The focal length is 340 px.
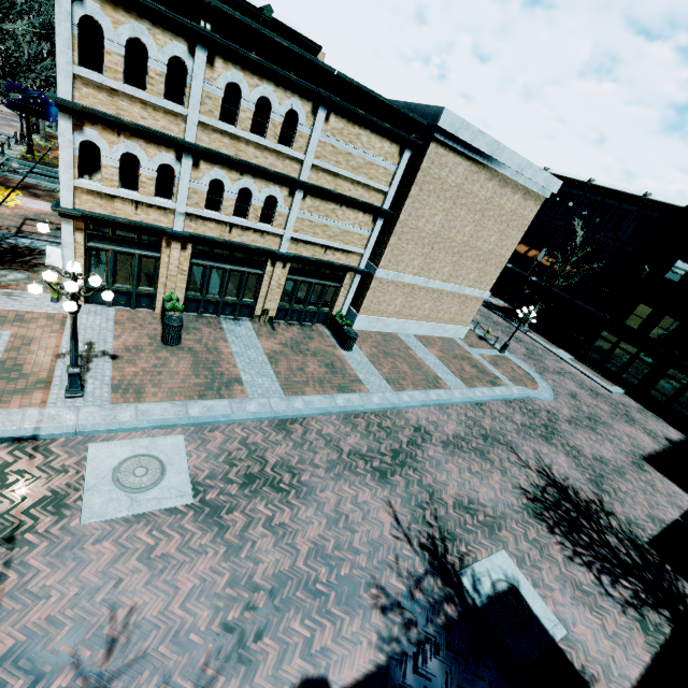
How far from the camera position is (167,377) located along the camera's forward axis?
420 inches

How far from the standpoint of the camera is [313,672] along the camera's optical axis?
609 centimetres

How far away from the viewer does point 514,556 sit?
9773 millimetres

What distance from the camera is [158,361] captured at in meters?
11.1

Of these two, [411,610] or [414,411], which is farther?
[414,411]

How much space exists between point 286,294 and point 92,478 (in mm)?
10231

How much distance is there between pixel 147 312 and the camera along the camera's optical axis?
43.3 ft

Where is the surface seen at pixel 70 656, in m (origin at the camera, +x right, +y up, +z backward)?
(-4.16, -4.75, -5.23)

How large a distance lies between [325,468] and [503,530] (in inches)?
228

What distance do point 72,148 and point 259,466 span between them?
1018cm

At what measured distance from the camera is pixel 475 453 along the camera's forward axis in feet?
43.5

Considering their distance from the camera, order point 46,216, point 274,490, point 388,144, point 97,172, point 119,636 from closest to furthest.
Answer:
point 119,636 → point 274,490 → point 97,172 → point 388,144 → point 46,216

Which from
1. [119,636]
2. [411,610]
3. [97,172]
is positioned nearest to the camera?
[119,636]

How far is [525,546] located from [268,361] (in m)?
10.3

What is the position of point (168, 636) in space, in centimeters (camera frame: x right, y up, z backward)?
(-297, -494, -580)

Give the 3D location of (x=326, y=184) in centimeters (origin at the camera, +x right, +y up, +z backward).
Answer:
(-69, 622, -1341)

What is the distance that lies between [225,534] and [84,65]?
12.3 metres

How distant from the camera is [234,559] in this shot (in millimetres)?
7160

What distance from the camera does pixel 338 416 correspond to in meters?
12.2

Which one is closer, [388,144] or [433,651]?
[433,651]

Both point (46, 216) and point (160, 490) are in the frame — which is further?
point (46, 216)

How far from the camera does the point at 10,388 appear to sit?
848cm

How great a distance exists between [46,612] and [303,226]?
1282 cm
